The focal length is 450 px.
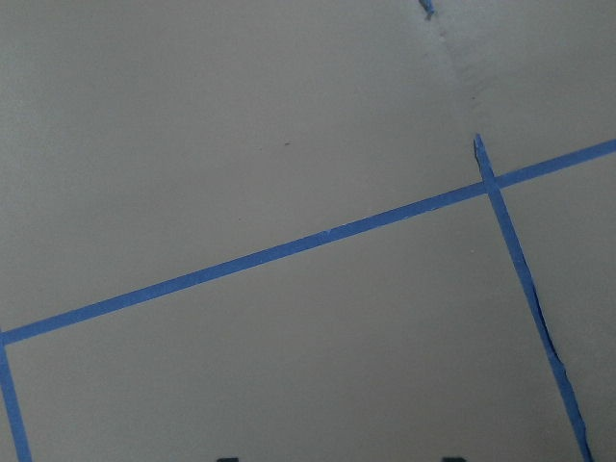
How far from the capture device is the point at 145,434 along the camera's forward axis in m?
0.341

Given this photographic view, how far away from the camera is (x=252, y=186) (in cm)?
35.6

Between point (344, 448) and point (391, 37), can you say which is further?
point (391, 37)

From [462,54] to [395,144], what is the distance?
93mm

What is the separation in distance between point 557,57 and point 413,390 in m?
0.290

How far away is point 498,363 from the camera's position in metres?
0.342

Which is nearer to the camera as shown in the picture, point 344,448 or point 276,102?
point 344,448

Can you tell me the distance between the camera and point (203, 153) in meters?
0.359

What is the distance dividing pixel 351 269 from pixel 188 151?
16.1 cm

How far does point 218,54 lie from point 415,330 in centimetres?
27.2

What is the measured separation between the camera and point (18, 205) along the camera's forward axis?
35.7cm

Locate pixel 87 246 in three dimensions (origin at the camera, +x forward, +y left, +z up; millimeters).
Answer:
(354, 175, -10)

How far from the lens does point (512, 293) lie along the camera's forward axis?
346mm

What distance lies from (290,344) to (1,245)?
24.2 cm

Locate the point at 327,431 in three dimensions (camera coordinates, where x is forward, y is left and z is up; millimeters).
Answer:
(340, -15, -150)

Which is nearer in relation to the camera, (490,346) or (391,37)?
(490,346)

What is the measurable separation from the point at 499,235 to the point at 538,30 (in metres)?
0.173

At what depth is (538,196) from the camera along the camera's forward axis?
0.352 metres

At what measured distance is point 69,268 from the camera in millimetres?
353

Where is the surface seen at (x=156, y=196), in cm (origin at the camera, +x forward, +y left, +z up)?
(35.7, 12.1, 2.9)

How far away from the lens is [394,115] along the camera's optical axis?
35.9 cm
